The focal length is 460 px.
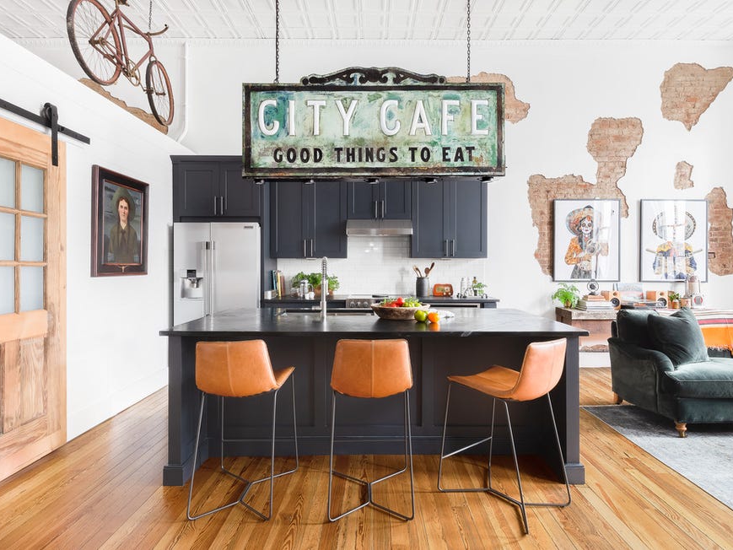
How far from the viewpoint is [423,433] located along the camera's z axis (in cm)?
321

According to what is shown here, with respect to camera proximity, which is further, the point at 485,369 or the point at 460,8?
the point at 460,8

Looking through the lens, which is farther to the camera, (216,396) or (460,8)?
(460,8)

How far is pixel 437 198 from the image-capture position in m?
5.54

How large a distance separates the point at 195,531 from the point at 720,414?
12.4ft

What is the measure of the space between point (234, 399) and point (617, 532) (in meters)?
2.38

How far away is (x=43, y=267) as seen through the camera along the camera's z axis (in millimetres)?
3259

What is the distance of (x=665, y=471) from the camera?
296 centimetres

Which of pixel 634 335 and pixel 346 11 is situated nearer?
pixel 634 335

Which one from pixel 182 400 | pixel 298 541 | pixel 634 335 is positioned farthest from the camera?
pixel 634 335

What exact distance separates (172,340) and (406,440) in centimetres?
158

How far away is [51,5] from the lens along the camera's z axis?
4921 mm

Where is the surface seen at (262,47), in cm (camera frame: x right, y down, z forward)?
(-132, -289, 582)

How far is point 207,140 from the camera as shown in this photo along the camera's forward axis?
19.2 feet

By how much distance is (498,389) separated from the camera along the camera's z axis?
8.32 ft

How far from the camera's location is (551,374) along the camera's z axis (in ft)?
8.24

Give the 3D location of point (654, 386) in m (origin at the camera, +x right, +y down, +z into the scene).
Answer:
(2.33, 0.90, 3.70)

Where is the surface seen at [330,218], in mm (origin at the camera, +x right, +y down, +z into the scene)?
(-441, -690, 5554)

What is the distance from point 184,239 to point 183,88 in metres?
2.10

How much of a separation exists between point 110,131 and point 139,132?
526 millimetres

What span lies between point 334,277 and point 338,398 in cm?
274

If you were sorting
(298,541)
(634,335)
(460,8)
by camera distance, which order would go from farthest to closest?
(460,8), (634,335), (298,541)

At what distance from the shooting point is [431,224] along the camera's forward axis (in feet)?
18.3
